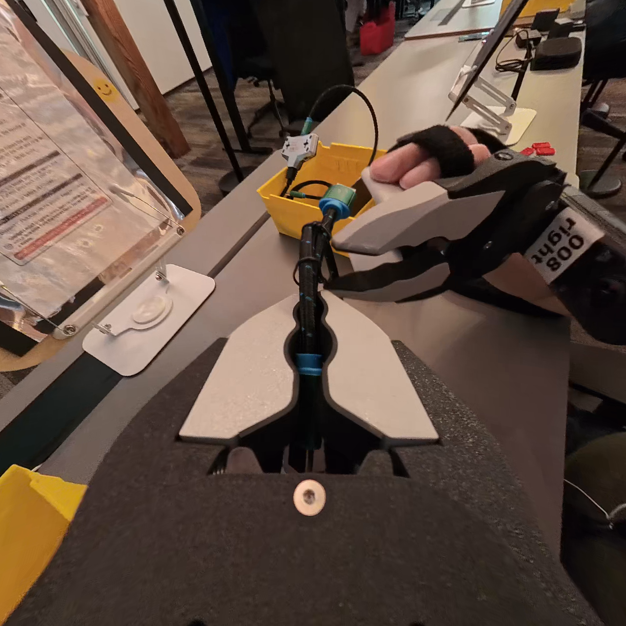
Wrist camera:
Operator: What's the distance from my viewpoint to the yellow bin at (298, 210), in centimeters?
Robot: Looks like 48 cm.
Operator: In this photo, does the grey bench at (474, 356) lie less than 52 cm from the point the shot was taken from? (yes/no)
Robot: yes
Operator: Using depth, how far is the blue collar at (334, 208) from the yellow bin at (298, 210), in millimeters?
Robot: About 356 mm apart.
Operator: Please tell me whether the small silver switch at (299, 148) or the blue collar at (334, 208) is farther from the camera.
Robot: Farther: the small silver switch
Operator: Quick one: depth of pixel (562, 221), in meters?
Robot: Somewhere near 0.16 m.
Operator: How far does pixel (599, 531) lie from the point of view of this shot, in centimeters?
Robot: Around 27 cm.
